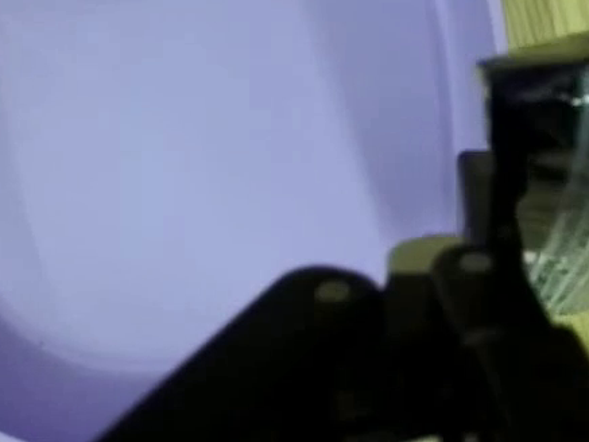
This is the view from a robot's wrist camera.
Is it more than 10 centimetres from the camera to the spot at x=202, y=210? Yes or no?

yes

i need the depth for the spot at x=3, y=73
Answer in centimetres. Write numbers in words.

thirty centimetres

Estimate the distance from the camera to the spot at x=46, y=306. Answer in centimetres. Write numbers in words.

thirty-two centimetres

